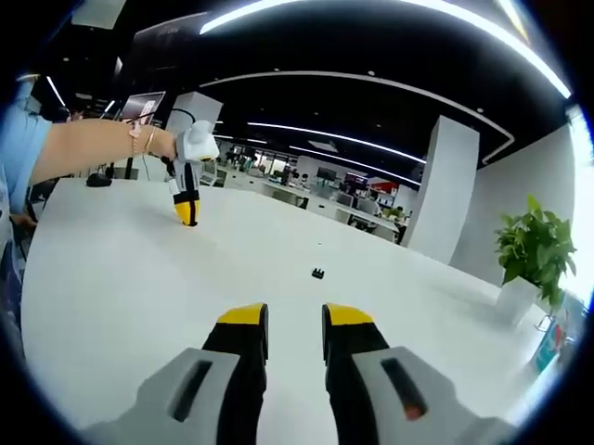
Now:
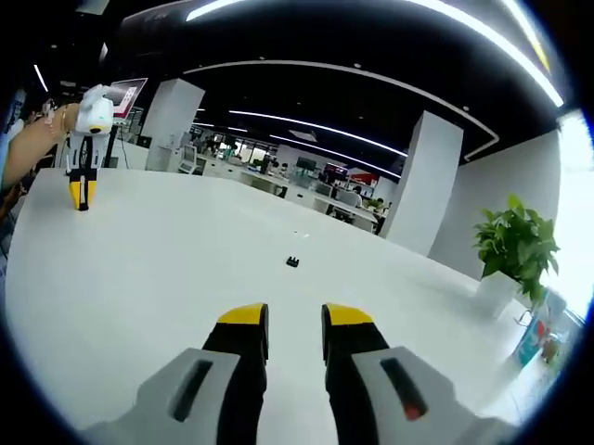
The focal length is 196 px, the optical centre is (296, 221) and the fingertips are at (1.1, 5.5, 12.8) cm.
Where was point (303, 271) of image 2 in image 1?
[328, 282]
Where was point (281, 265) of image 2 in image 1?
[306, 277]
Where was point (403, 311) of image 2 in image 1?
[423, 320]
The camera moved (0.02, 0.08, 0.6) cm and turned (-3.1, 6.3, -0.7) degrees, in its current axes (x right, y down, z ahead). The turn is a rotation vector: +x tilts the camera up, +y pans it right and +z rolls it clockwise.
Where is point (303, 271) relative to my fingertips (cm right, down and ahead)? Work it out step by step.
Same point in image 1: (328, 282)
Lens distortion: small
Without the rotation = (328, 282) rotated by (3.1, -6.3, 0.7) degrees = (305, 270)
Disparity in x = 305 − 303 = 2 px, too small to triangulate
Depth ≈ 32.1 cm
Right of the camera ≈ 1.2 cm
Down from the camera ≈ 8.5 cm
Offset = (right, down, depth) − fingertips = (1.2, 8.5, 32.1) − (1.1, 5.5, 12.8) = (0.1, 3.0, 19.3) cm
Would the fingertips close on that exact spot? no
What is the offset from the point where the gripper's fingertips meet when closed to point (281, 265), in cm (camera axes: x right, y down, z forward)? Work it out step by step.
Same point in image 1: (306, 277)
Lens distortion: small
Without the rotation = (306, 277) rotated by (3.1, -6.3, 0.7) degrees = (284, 266)
Disparity in x = 284 − 281 = 3 px, too small to triangulate
Depth ≈ 31.7 cm
Right of the camera ≈ -2.5 cm
Down from the camera ≈ 7.3 cm
Offset = (right, down, depth) − fingertips = (-2.5, 7.3, 31.7) − (1.1, 5.5, 12.8) = (-3.6, 1.8, 18.9) cm
Would the fingertips close on that exact spot? no
